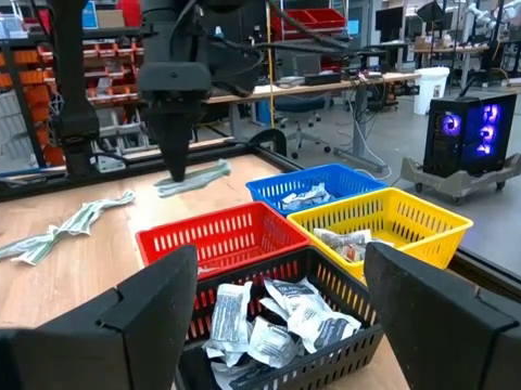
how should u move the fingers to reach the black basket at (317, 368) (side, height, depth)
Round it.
2 inches right, 5 inches down and 3 inches forward, gripper frame.
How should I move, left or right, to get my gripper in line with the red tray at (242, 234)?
Left, as far as I can tell.
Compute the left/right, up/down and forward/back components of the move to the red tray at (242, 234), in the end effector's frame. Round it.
The fingertips will meet the red tray at (242, 234) after a gripper-frame move of 1 inch left, 5 inches down and 11 inches forward.
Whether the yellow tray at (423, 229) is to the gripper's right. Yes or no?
Yes
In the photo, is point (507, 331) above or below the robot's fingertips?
In the photo, point (507, 331) is below the robot's fingertips.
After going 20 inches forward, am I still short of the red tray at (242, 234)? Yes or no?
No
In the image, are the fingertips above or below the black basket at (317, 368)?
In the image, the fingertips are above the black basket at (317, 368).
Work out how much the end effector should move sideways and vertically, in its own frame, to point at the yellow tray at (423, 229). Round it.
To center the yellow tray at (423, 229) on the tool axis, the gripper moves 7 inches right and 4 inches down.
